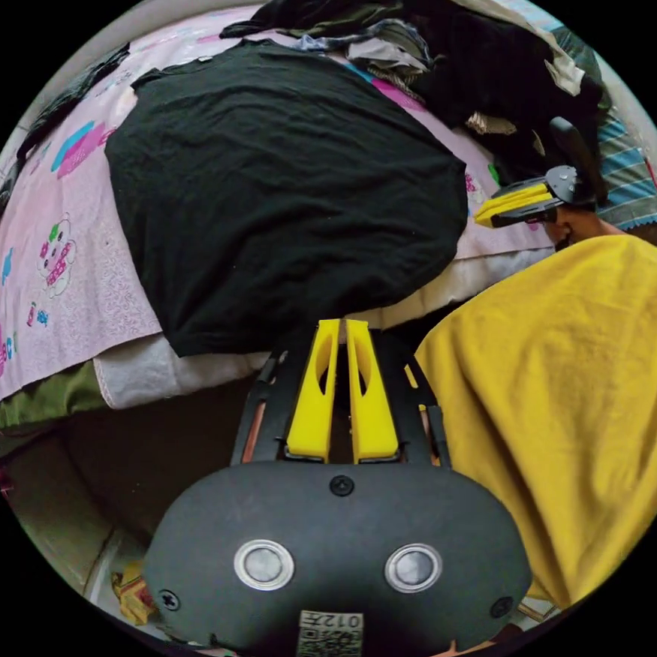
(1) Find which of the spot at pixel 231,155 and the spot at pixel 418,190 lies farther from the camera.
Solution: The spot at pixel 418,190
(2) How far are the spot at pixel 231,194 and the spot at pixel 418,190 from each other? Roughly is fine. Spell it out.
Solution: Twenty-eight centimetres
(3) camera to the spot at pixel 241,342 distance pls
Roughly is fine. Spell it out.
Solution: Twenty centimetres
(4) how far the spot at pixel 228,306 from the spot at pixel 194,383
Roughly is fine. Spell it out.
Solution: Ten centimetres
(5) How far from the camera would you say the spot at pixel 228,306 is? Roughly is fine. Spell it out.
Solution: Twenty centimetres
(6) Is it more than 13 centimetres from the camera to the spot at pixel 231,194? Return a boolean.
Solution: True
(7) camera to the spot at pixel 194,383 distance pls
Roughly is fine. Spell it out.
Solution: Twenty-one centimetres
